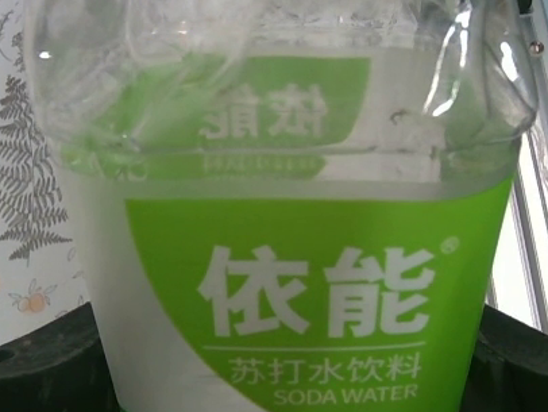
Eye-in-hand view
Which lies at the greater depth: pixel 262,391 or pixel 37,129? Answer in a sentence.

Pixel 37,129, it's more distant.

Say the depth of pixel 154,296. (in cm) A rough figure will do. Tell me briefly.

Approximately 6 cm.

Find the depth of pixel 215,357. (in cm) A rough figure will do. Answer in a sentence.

That's 6 cm.

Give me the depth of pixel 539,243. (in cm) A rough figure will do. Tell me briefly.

33 cm from the camera.

